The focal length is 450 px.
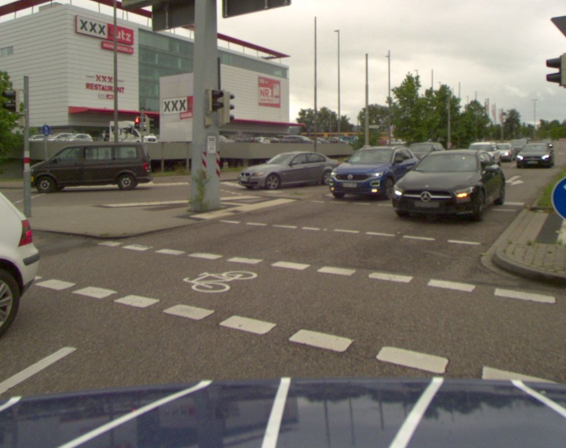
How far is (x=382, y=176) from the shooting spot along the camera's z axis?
1305 cm

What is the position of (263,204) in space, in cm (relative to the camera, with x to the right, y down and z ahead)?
(-55, -63, 1347)

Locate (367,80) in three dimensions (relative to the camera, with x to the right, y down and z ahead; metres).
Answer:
(7.95, -13.34, 40.40)

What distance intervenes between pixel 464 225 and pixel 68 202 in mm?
12451

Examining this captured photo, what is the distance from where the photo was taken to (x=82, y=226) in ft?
34.6

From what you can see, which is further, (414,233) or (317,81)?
(317,81)

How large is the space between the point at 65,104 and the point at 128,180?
7065 centimetres

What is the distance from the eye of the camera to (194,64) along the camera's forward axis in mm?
10924

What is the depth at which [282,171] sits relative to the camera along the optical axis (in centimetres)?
1679

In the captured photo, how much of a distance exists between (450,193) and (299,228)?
324 cm

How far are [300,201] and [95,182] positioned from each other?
8.84 metres

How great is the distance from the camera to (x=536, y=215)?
10.1 metres

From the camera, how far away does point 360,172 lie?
13493 mm

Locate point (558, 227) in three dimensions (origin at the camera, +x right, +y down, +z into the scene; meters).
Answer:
(3.27, 0.02, 5.37)

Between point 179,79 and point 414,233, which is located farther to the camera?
point 179,79

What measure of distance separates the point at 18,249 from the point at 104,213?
8633mm

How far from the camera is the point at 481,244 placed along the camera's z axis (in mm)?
7796

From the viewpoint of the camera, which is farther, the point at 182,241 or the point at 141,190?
the point at 141,190

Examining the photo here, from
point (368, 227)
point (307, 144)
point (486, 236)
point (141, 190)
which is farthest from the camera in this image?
point (307, 144)

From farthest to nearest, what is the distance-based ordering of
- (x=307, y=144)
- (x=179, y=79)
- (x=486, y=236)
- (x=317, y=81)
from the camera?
(x=307, y=144) → (x=317, y=81) → (x=179, y=79) → (x=486, y=236)

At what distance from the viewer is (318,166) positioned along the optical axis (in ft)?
59.9

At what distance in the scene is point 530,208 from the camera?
1136 centimetres

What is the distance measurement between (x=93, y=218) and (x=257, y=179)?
251 inches
